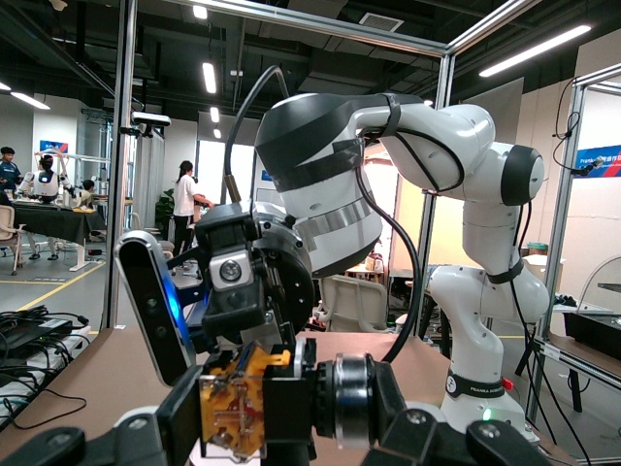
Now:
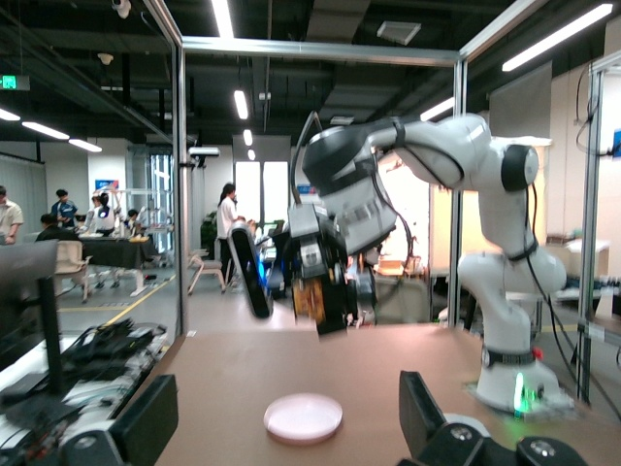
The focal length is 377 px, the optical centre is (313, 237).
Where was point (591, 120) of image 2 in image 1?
[569, 136]
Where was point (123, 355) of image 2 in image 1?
[25, 353]
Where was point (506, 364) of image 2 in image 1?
[473, 396]
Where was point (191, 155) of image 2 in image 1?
[135, 120]
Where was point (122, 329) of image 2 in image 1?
[32, 318]
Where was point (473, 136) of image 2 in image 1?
[478, 130]
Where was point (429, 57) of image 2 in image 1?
[415, 46]
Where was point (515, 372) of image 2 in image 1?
[483, 405]
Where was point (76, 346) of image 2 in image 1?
out of view
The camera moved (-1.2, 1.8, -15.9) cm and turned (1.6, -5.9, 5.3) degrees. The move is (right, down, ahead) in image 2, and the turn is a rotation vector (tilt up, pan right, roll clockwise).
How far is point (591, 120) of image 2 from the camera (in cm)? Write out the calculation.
Match in image 1: (569, 136)
Lens distortion: small
With the camera's turn undone = (569, 136) rotated by (-1.6, 5.9, -5.3) degrees = (617, 113)
Shift in x = 617 − 591 = 26 px
Pixels from centre = 617 − 313 = 304 px
Depth = (focal length × move right − pixels from centre × move ahead) / shift = (377 × (-1.2) − 304 × (-15.9)) / 26 = (-452.4 − (-4833.6)) / 26 = 4381.2 / 26 = 168.5 cm
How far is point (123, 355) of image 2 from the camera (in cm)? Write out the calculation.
Match in image 1: (25, 353)
Lens distortion: small
With the camera's turn undone = (25, 353) rotated by (-1.6, 5.9, -5.3) degrees = (91, 379)
Shift in x = 91 − 123 = -32 px
Pixels from centre = 91 − 313 = -222 px
Depth = (focal length × move right − pixels from centre × move ahead) / shift = (377 × (-1.2) − (-222) × (-15.9)) / (-32) = (-452.4 − 3529.8) / (-32) = -3982.2 / (-32) = 124.4 cm
